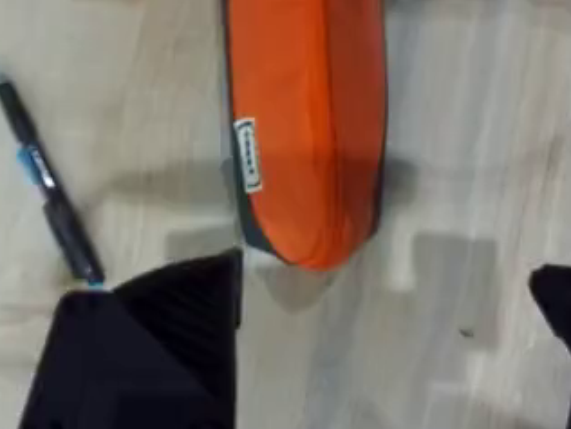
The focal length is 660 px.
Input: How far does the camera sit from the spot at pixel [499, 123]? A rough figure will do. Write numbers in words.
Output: three hundred eighty-three millimetres
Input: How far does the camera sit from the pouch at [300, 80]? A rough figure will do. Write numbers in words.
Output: two hundred eighty-three millimetres
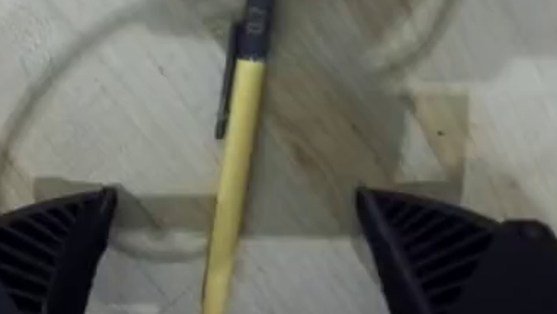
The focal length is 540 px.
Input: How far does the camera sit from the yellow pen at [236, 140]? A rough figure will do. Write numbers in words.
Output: one hundred ninety-four millimetres
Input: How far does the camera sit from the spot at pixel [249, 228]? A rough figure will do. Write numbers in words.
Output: two hundred fifteen millimetres
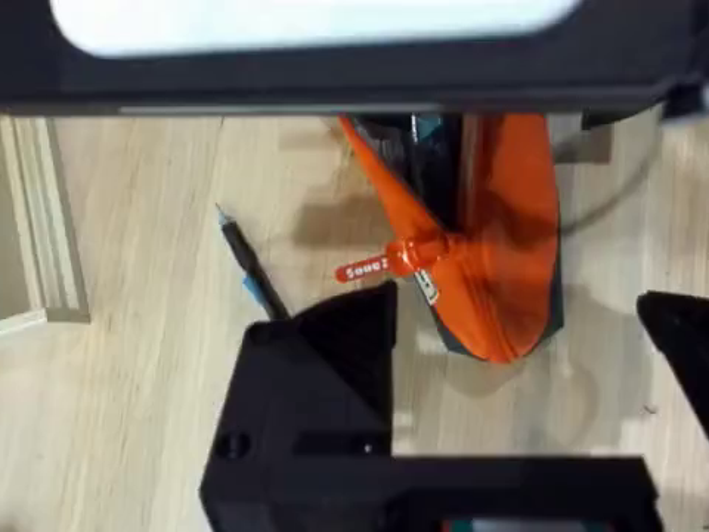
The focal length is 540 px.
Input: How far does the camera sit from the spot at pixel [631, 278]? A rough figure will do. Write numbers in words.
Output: three hundred thirty-seven millimetres
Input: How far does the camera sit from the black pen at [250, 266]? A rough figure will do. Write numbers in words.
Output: three hundred seventy-five millimetres
